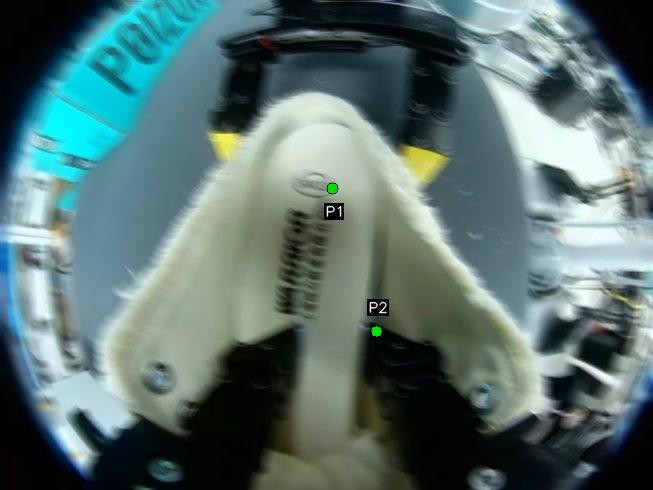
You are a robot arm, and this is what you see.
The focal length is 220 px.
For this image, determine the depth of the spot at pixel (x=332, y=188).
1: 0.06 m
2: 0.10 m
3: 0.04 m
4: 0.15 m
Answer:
2
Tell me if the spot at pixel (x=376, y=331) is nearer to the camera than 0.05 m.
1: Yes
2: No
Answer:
2
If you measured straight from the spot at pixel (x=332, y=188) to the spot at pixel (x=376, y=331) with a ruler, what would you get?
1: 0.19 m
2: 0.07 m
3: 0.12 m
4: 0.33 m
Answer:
2
